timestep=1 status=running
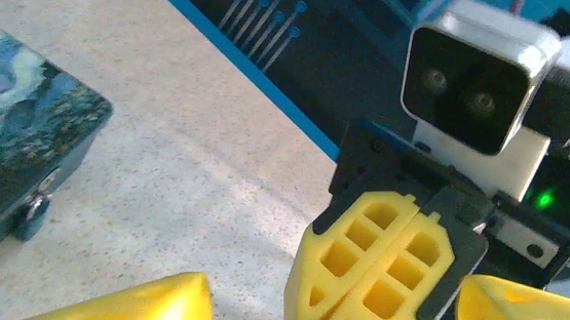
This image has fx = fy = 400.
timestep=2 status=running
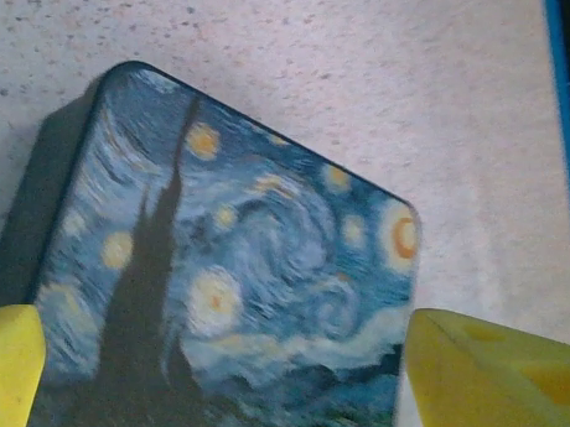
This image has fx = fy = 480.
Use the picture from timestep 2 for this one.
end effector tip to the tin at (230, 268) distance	7.7 cm
